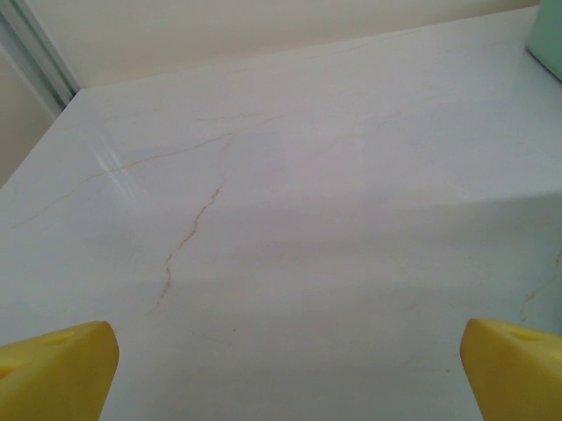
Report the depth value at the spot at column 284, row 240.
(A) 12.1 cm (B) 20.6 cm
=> B
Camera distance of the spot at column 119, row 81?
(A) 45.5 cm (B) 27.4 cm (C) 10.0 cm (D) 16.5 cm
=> A
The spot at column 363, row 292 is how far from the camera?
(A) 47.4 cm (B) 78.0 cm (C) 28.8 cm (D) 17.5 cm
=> D
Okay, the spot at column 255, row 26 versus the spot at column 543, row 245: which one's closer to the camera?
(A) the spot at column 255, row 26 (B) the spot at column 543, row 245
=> B
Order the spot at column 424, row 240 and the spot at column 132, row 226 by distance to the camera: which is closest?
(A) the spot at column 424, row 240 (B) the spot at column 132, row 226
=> A
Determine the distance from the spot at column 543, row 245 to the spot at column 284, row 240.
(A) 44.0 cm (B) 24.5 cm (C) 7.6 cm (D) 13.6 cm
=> D
